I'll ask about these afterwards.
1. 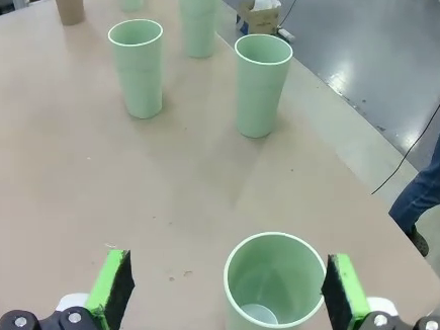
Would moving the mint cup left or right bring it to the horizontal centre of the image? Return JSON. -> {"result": "right"}
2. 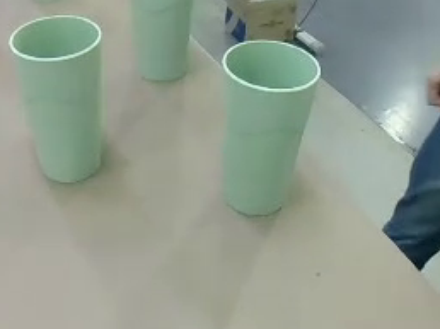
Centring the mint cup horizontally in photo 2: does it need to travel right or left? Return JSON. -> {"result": "right"}
